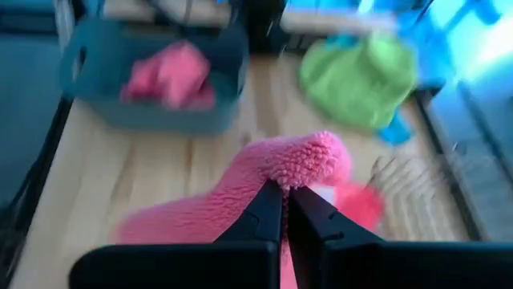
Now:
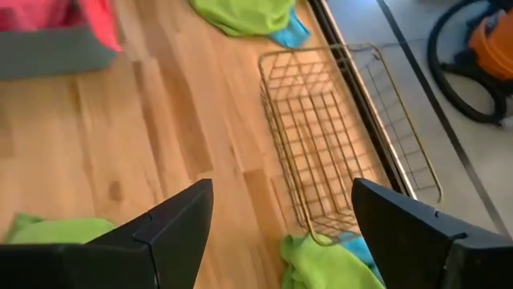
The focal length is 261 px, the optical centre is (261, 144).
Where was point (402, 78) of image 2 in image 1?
[491, 183]
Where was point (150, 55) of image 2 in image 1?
[258, 128]
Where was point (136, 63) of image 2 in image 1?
[246, 133]
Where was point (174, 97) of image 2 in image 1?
hidden
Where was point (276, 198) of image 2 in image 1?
out of view
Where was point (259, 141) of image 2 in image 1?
hidden
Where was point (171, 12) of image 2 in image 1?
[283, 94]
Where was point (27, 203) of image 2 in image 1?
hidden
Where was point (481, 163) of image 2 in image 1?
out of view
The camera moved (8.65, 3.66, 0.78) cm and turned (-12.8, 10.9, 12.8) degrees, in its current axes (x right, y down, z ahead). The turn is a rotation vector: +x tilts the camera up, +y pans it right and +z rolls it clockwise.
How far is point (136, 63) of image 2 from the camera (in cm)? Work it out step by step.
In image 1: (246, 133)
Lens distortion: small
Corrected for the turn = (246, 133) rotated by (12.8, -10.9, -12.8) degrees = (185, 82)
Parallax in x = 185 − 136 = 49 px
Pixels from centre = 185 − 261 = -76 px
Depth = (focal length × move right − pixels from centre × move ahead) ÷ parallax = (261 × 8.65 − (-76) × 0.78) ÷ 49 = (2257.65 − (-59.28)) ÷ 49 = 2316.93 ÷ 49 = 47.3 cm
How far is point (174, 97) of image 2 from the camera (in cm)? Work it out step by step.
In image 1: hidden, so can't triangulate
Estimated depth ≈ 46.6 cm
